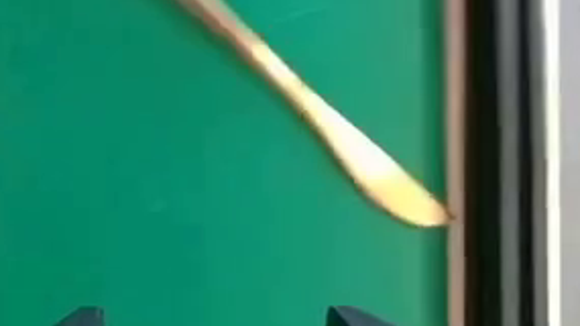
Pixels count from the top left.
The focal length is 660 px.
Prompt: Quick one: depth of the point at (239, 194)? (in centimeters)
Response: 22.1cm.

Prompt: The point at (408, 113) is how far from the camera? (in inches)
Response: 9.8in.

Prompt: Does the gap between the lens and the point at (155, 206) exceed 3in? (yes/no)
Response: Yes.

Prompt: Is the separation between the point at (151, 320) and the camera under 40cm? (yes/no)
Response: Yes.

